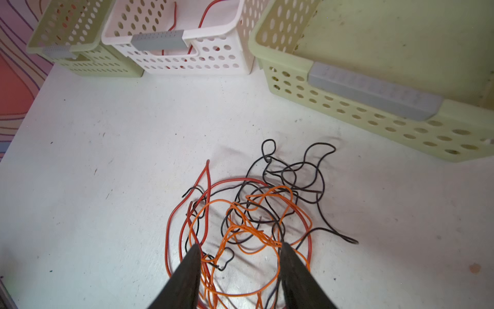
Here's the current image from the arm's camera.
is the pale green basket at (301,33) close enough for the fingertips if they can only reach 12 cm? True or false? false
Would the fingertips stop short of the wall-side handle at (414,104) with the gripper advancing 3 cm? True or false? true
Toward which side of the picture must the wall-side handle be pushed to come into line with the gripper? left
Which direction, right or left, would a robot push the white basket at (220,55) to get it to the pale green basket at (301,33)? right
With respect to the camera, is the white basket at (220,55) moved farther or closer when it's brought to the wall-side handle? closer
If you start at the white basket at (220,55) and move toward the wall-side handle in the picture, do you go down or up? down
